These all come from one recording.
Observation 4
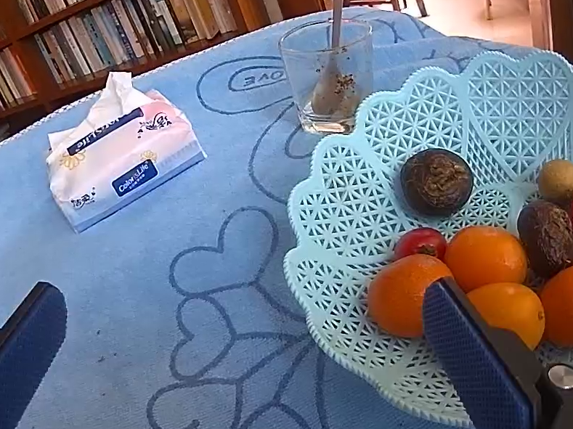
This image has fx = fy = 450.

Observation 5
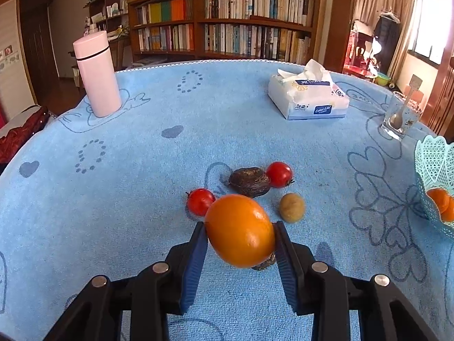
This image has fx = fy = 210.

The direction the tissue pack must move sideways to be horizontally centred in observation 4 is right.
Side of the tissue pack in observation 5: right.
